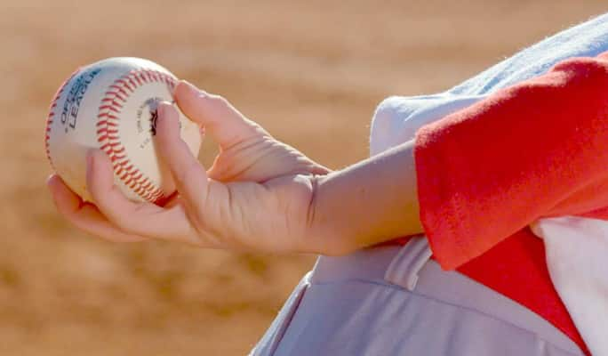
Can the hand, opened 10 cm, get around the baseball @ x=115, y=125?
yes
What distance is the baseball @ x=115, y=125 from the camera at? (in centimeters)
I'd estimate 73.1 cm.
